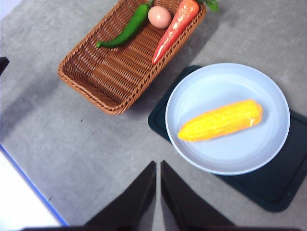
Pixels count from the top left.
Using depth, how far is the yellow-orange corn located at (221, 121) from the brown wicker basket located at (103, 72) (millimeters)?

279 millimeters

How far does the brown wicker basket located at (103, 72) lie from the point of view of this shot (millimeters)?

480 millimeters

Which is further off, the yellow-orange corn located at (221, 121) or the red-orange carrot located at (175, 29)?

The red-orange carrot

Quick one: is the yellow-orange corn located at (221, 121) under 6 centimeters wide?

Yes

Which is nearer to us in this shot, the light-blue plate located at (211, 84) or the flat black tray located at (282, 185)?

The flat black tray

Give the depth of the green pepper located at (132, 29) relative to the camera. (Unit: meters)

0.48 meters

